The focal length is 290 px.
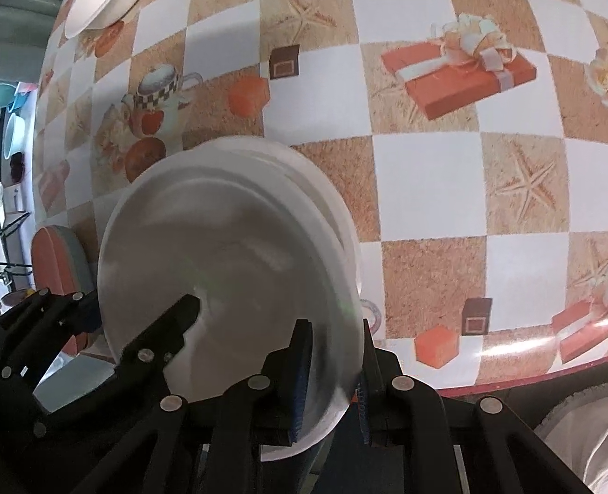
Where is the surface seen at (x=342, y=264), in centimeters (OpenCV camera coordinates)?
(1.2, 0.5, 8.7)

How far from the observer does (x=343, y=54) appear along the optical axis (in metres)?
0.150

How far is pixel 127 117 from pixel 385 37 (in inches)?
8.48

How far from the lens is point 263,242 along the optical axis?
0.139 m

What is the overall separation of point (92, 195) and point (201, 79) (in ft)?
0.535

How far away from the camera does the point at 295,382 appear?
7.7 centimetres

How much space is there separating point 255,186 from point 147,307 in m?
0.104

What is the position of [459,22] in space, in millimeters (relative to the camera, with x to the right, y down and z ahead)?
(95, -149, 123)

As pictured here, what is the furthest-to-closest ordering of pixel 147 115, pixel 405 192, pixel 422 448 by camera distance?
pixel 147 115
pixel 405 192
pixel 422 448

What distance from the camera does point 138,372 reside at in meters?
0.093

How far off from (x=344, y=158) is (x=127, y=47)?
24.6 centimetres

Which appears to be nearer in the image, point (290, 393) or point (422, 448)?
point (422, 448)

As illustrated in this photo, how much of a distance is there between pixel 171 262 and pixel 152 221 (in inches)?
1.12

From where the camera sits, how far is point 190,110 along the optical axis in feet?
0.605

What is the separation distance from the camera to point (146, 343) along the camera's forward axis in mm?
109

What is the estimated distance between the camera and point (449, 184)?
15.1 centimetres

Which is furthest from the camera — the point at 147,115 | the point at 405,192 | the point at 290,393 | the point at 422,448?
the point at 147,115

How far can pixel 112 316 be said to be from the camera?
128 millimetres

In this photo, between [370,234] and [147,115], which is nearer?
[370,234]

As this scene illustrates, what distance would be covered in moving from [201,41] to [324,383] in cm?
24.0

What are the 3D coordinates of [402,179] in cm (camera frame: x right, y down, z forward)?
(5.7, -3.9, 15.8)

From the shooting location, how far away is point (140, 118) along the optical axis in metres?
0.198

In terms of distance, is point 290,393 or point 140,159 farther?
point 140,159
